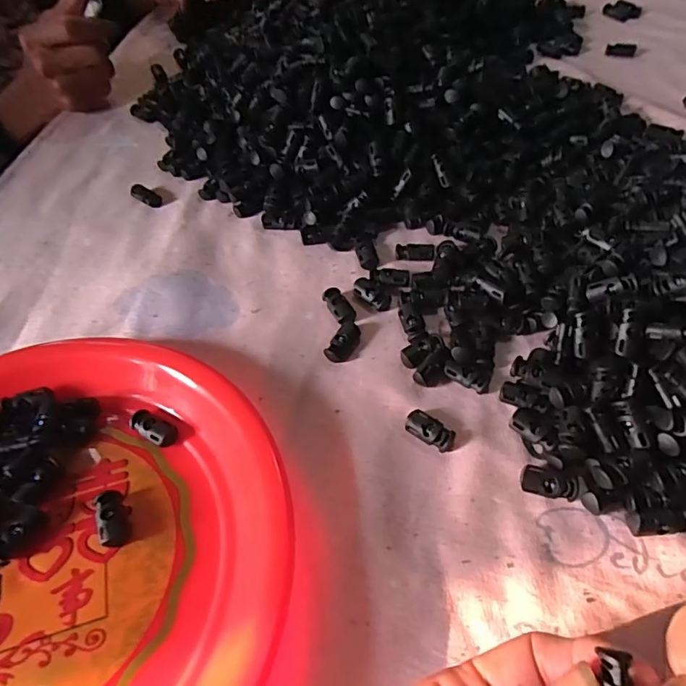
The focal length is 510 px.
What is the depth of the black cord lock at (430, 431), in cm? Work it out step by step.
Opposite edges: (406, 416), (453, 445)
Actual size ≈ 3.1 cm
Size in pixels = sqrt((453 - 406)^2 + (445 - 416)^2) = 55 px
Distance from the camera = focal length * actual size / size in pixels = 510 * 3.1 / 55 = 28.7 cm
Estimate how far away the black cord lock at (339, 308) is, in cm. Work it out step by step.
Opposite edges: (328, 288), (351, 321)
Actual size ≈ 2.8 cm
Size in pixels = sqrt((351 - 328)^2 + (321 - 288)^2) = 40 px
Distance from the camera = focal length * actual size / size in pixels = 510 * 2.8 / 40 = 35.7 cm
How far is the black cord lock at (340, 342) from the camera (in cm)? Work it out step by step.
Opposite edges: (357, 324), (332, 362)
Actual size ≈ 2.9 cm
Size in pixels = sqrt((357 - 332)^2 + (362 - 324)^2) = 45 px
Distance from the camera = focal length * actual size / size in pixels = 510 * 2.9 / 45 = 32.9 cm
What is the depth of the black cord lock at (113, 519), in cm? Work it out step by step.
Opposite edges: (111, 490), (115, 548)
Actual size ≈ 3.0 cm
Size in pixels = sqrt((115 - 111)^2 + (548 - 490)^2) = 58 px
Distance from the camera = focal length * actual size / size in pixels = 510 * 3.0 / 58 = 26.4 cm
